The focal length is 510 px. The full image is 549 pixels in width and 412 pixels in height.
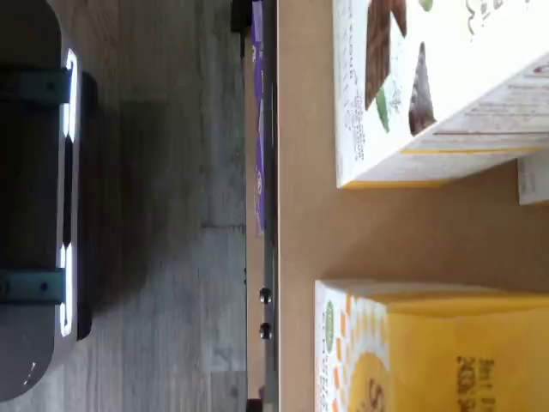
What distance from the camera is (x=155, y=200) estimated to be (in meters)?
0.959

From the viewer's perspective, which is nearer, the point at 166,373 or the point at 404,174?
the point at 404,174

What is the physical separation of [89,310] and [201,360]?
22.4cm

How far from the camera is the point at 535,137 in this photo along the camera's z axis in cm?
14.8

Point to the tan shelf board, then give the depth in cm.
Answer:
(300, 215), 25.3 cm

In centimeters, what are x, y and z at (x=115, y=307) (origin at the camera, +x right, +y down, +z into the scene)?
(-30.0, 16.6, 93.6)

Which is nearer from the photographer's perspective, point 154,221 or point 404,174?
point 404,174

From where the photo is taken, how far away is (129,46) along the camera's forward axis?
98.1 centimetres

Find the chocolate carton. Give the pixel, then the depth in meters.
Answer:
[429, 95], 0.130 meters

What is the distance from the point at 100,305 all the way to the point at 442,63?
911 millimetres

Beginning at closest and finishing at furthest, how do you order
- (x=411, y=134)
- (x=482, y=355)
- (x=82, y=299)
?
(x=482, y=355), (x=411, y=134), (x=82, y=299)

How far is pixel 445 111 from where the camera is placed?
0.401 ft

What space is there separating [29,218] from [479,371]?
605mm

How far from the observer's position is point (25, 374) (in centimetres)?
60.3

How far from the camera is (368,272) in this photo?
253 millimetres

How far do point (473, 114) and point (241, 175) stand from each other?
2.845 ft

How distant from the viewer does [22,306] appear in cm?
57.7

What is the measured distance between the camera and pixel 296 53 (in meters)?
0.260

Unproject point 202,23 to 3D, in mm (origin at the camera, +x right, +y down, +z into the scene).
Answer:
(-153, -367, 997)
